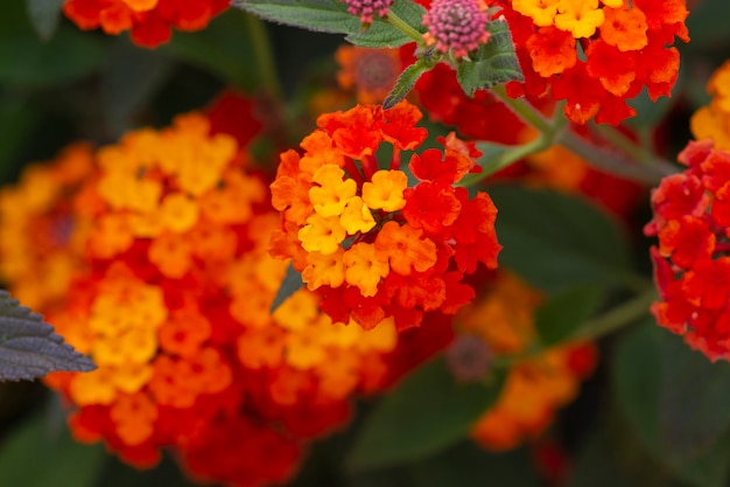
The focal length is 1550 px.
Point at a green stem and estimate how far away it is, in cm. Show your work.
Location: (585, 146)
Edges: (492, 92), (660, 179)
Size in pixels = sqrt((660 - 492)^2 + (179 - 92)^2) = 189 px
Real size: about 3.1 cm
Depth = focal length * real size / size in pixels = 1550 * 3.1 / 189 = 25.4 cm
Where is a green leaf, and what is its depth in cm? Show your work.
Location: (421, 417)
Edges: (346, 460), (500, 375)
Size in pixels = sqrt((500 - 346)^2 + (460 - 375)^2) = 176 px
Real size: about 3.3 cm
Depth = focal length * real size / size in pixels = 1550 * 3.3 / 176 = 29.1 cm
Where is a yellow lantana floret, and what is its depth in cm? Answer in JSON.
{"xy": [364, 268], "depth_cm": 21.2}
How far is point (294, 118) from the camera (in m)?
0.318
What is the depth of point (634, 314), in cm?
30.1
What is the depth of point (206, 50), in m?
0.304
